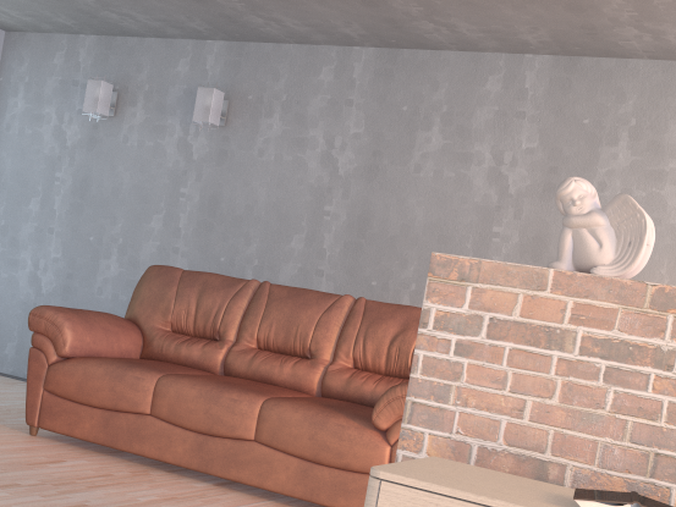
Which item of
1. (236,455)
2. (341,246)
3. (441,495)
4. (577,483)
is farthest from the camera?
(341,246)

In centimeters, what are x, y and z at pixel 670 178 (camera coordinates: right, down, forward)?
(173, -38, 589)

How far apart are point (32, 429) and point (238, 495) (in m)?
1.22

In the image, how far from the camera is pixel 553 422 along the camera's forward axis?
7.69 feet

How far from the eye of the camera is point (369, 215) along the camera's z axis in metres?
6.54

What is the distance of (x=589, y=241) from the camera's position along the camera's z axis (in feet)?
7.92

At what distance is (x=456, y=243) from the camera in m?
6.31

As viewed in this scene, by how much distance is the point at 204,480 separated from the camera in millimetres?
4915

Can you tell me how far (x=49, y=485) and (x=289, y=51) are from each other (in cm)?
357

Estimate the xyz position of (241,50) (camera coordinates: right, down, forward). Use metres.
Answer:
(-0.62, -1.30, 7.02)

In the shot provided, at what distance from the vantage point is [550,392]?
7.73 ft

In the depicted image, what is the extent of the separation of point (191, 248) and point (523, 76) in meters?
2.32

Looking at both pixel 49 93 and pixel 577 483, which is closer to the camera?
pixel 577 483

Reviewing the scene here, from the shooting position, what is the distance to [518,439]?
2.37 meters

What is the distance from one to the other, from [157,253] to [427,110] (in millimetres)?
2005

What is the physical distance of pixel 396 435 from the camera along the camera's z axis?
14.7 feet

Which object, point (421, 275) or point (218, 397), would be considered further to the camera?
point (421, 275)

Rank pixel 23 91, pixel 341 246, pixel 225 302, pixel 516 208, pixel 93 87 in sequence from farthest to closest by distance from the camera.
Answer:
pixel 23 91 → pixel 93 87 → pixel 341 246 → pixel 516 208 → pixel 225 302

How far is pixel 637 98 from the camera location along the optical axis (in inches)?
237

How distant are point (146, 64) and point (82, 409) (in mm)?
2988

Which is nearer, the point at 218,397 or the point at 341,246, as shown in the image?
the point at 218,397

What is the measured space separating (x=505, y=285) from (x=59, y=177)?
562 centimetres

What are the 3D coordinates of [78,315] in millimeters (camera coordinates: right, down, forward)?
(-1309, 313, 5385)
